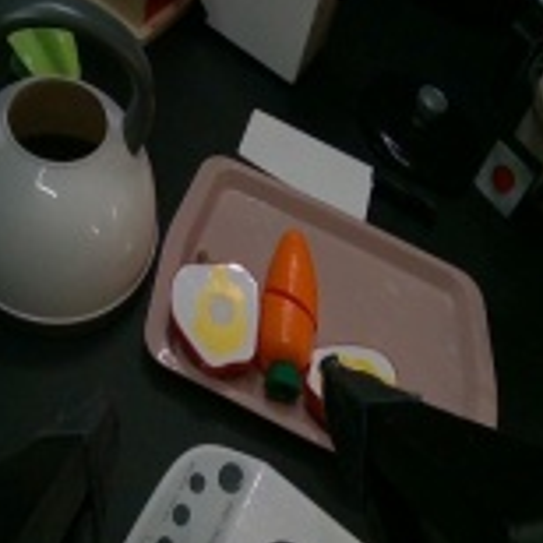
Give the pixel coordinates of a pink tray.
(x=431, y=290)
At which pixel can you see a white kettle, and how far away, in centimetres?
(x=44, y=195), 27.2 centimeters
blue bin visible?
no
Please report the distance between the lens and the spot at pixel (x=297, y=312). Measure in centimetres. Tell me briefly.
From the viewpoint of this photo, the spot at pixel (x=297, y=312) is 32.4 centimeters away.
